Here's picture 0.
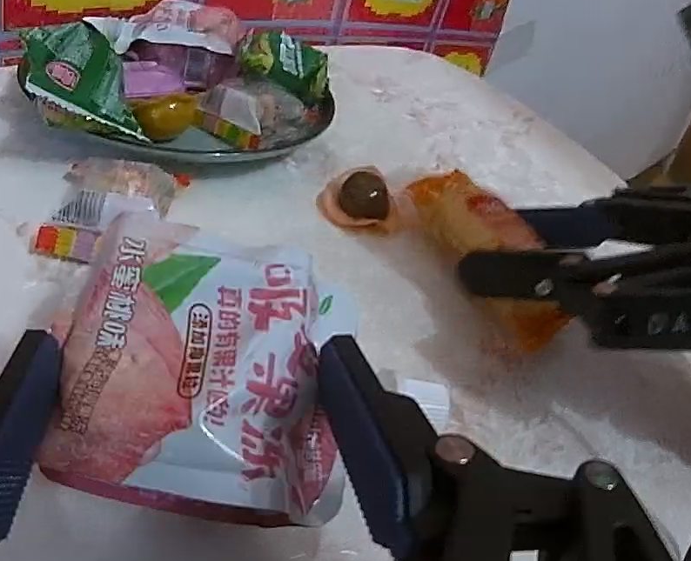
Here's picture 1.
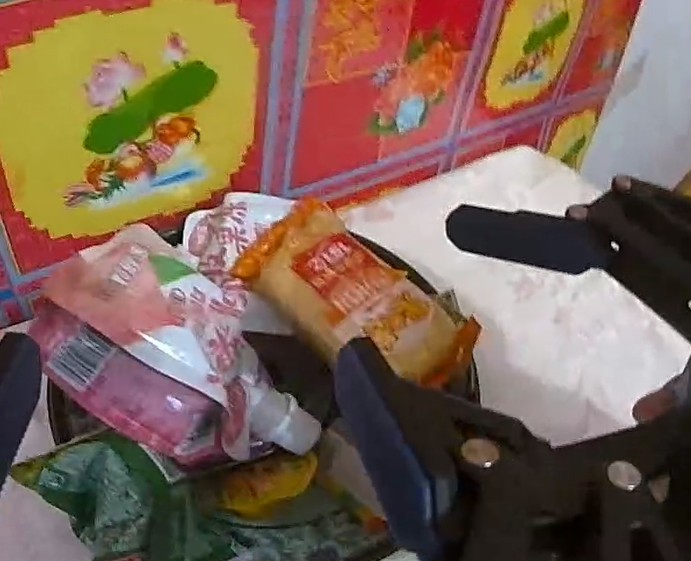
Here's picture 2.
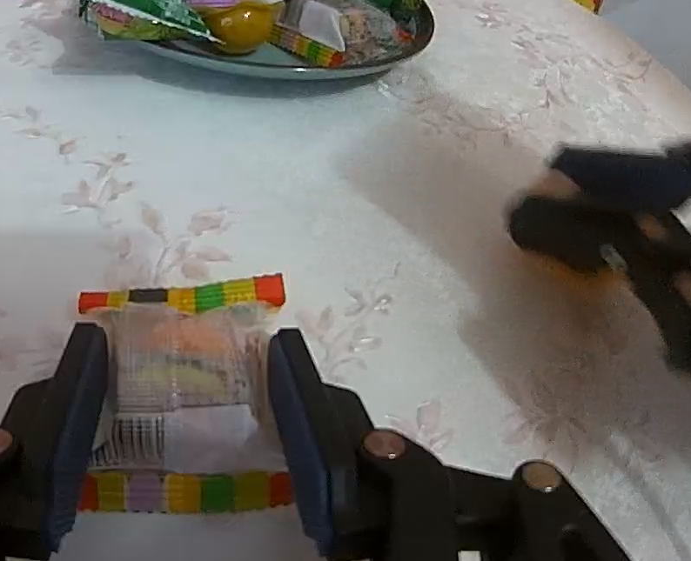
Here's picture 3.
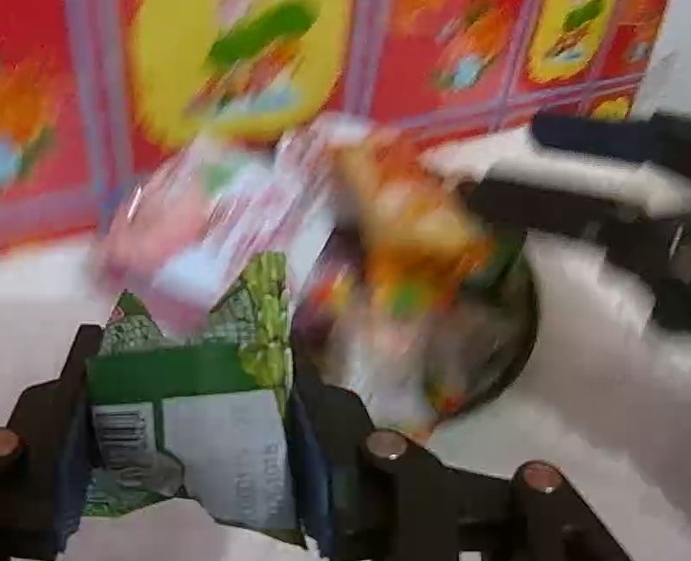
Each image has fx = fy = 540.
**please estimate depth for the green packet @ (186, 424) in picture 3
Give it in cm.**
~9.1 cm

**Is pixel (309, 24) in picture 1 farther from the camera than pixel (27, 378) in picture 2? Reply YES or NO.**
YES

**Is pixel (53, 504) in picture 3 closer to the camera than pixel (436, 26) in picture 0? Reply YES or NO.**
YES

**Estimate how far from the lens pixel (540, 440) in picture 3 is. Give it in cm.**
~21.7 cm

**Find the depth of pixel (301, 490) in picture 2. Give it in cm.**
~8.6 cm

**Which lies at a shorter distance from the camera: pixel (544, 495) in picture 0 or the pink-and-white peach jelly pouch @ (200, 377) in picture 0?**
Pixel (544, 495) in picture 0

